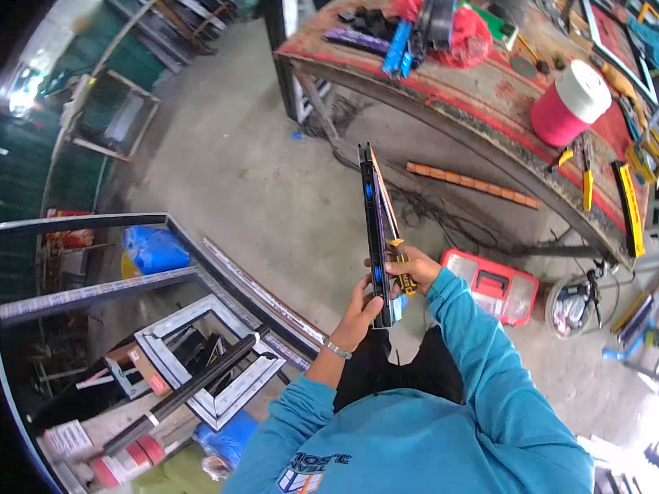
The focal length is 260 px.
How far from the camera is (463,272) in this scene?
92.2cm

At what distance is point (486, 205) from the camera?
108.5 centimetres

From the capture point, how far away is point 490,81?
42.3 centimetres

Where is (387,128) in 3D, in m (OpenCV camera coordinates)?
(0.292, -0.629, 1.218)

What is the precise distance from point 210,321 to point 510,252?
249.3 cm

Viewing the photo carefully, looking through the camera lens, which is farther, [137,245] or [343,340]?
[137,245]

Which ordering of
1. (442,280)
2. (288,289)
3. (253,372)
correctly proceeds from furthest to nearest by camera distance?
(288,289)
(253,372)
(442,280)

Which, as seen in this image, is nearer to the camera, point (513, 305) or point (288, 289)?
point (513, 305)

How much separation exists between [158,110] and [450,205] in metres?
2.49

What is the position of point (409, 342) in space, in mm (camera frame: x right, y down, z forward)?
(353, 440, 1060)

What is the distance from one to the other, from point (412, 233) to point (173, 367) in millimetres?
1248

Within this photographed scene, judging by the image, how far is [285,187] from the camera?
135.2cm

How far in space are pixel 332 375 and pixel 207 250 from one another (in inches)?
50.33

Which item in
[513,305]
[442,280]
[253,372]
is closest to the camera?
[442,280]

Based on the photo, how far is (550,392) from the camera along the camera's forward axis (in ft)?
3.00

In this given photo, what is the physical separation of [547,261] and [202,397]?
172.4cm

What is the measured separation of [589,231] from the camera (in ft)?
1.25

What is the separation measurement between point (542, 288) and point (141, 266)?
202.3 centimetres

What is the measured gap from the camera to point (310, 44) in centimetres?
54.2

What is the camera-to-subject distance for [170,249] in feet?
4.32

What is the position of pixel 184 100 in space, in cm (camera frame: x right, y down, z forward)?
(-127.1, -119.5, 161.9)

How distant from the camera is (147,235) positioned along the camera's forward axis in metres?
1.21

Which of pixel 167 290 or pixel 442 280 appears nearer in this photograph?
pixel 442 280
